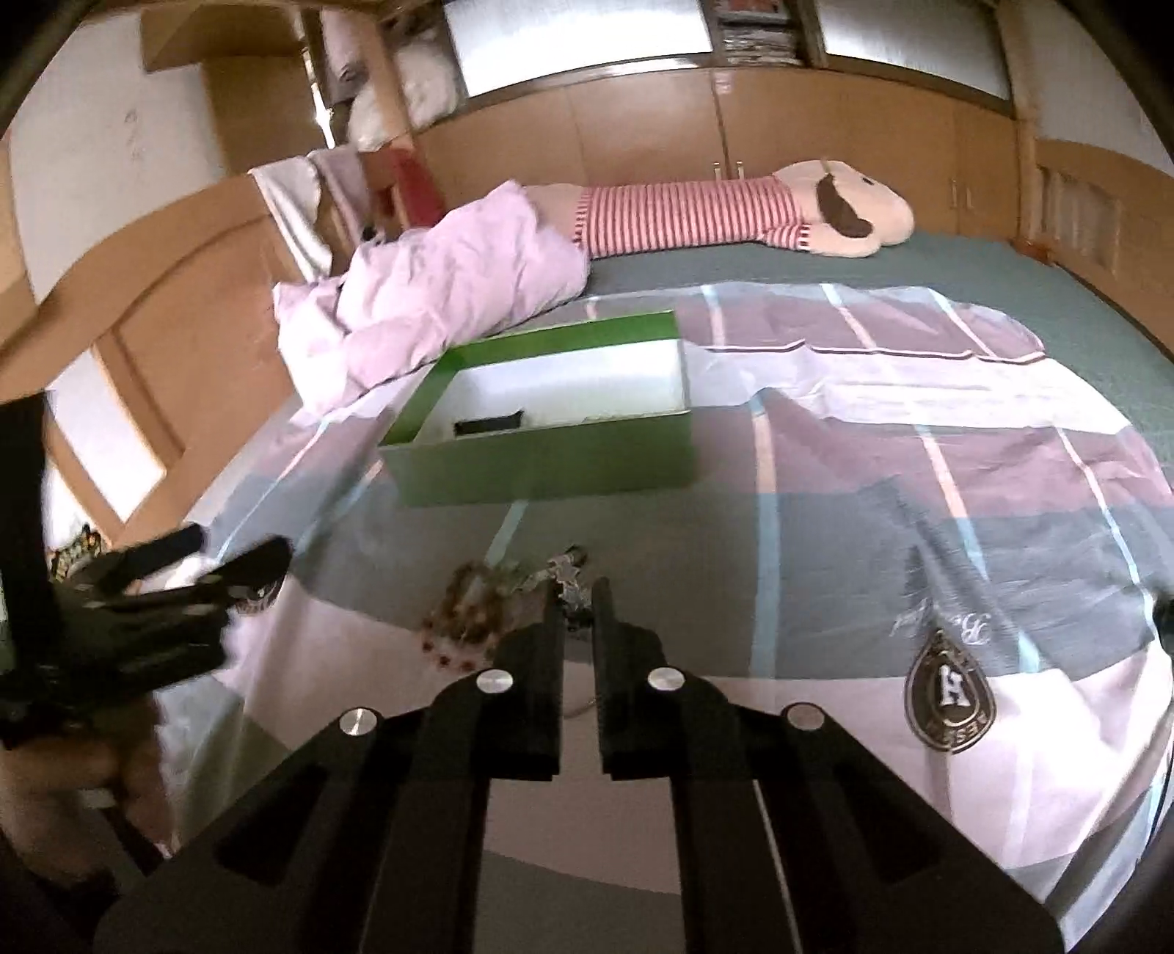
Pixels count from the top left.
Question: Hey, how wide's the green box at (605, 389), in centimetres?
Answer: roughly 29.9 cm

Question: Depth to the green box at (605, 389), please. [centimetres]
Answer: I'd estimate 49.5 cm.

